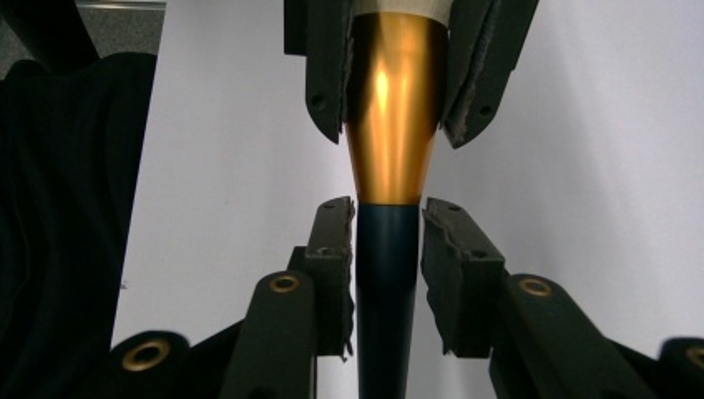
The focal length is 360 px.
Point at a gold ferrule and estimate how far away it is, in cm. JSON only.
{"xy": [399, 45], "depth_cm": 7.3}
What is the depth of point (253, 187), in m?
0.184
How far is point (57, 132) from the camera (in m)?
0.277
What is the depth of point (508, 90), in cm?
21.7
